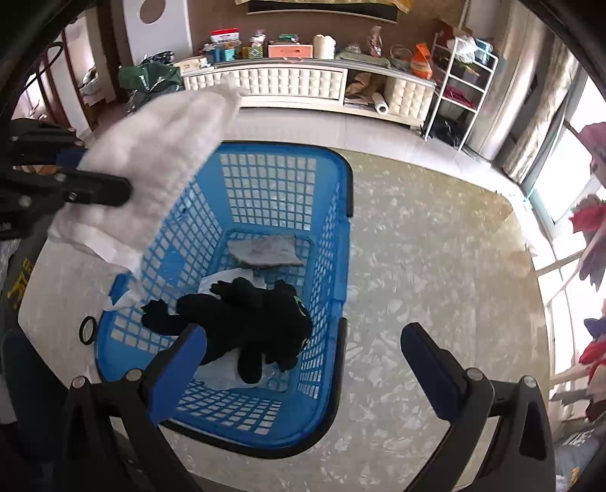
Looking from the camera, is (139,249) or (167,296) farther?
(167,296)

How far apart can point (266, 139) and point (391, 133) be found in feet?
2.657

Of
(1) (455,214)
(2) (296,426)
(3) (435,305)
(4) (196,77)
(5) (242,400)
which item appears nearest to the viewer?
(2) (296,426)

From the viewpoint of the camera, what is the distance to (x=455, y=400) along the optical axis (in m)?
0.054

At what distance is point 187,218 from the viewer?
230 millimetres

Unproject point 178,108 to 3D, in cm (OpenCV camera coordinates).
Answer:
(-8.3, -9.7, 11.1)

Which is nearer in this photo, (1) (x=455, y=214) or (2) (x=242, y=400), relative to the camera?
(2) (x=242, y=400)

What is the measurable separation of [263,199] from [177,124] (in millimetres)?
176

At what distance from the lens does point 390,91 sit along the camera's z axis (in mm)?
1177

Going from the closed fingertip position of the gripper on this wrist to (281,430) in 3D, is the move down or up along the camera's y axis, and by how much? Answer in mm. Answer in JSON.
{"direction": "down", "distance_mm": 69}

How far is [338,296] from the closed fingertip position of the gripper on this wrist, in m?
0.027

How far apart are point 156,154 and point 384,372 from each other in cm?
29.4

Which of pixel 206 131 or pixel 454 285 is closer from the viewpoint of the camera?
pixel 206 131

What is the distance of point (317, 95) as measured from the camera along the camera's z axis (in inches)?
48.53

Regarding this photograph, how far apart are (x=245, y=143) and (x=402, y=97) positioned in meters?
1.461

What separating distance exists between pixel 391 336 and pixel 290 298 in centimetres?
14.2

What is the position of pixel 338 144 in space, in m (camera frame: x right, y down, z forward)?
(0.182, -0.624, 1.167)

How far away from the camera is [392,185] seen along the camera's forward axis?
0.391 meters

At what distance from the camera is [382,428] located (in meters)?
0.199

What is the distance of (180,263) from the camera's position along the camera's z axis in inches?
8.88

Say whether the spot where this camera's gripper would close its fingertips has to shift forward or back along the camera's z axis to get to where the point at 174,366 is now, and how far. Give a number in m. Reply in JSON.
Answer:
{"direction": "back", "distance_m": 0.053}

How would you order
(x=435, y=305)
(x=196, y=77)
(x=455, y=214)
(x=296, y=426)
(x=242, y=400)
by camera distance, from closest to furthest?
1. (x=296, y=426)
2. (x=242, y=400)
3. (x=435, y=305)
4. (x=455, y=214)
5. (x=196, y=77)

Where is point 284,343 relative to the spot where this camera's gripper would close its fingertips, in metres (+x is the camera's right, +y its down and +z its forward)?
(-0.019, 0.038, 0.063)

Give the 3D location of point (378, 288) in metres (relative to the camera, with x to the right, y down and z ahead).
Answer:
(0.095, 0.040, 0.289)

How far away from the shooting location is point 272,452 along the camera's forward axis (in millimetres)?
93

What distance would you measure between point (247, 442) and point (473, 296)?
349 millimetres

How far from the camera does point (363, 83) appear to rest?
123.7cm
